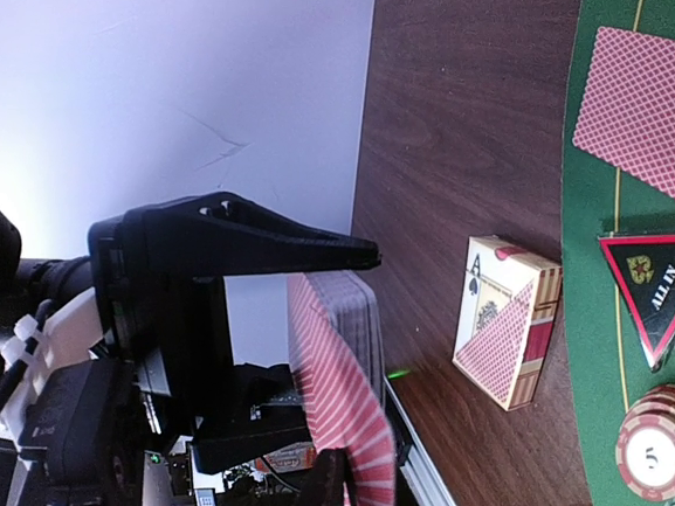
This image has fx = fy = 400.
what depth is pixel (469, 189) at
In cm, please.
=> 27.0 cm.
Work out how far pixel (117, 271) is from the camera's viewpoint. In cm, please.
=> 12.6 cm.
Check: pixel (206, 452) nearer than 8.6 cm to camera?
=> No.
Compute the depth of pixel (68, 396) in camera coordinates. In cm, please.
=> 7.9 cm.
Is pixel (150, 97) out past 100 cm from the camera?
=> No.
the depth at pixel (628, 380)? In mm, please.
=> 144 mm.
